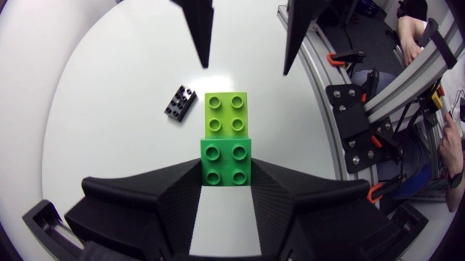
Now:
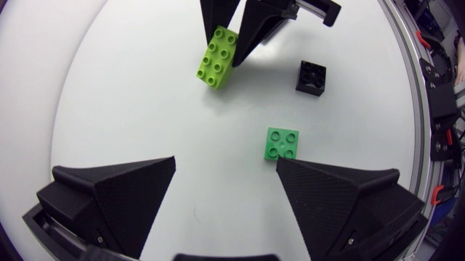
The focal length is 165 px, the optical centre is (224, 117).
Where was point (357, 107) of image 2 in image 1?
[258, 157]
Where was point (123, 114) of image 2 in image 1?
hidden
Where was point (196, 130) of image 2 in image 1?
hidden
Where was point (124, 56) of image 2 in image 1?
[88, 143]
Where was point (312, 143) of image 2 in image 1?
[225, 193]
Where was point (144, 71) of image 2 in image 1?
[106, 157]
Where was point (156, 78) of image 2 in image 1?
[116, 163]
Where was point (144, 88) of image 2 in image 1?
[110, 171]
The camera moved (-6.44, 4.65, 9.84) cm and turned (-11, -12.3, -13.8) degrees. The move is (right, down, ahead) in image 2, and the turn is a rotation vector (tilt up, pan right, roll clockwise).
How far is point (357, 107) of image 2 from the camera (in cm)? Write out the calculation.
In image 1: (258, 157)
Lens distortion: too large to triangulate
Depth by eye ≈ 15.6 cm
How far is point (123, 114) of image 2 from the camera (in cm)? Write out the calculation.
In image 1: hidden, so can't triangulate
Depth by eye ≈ 23.0 cm
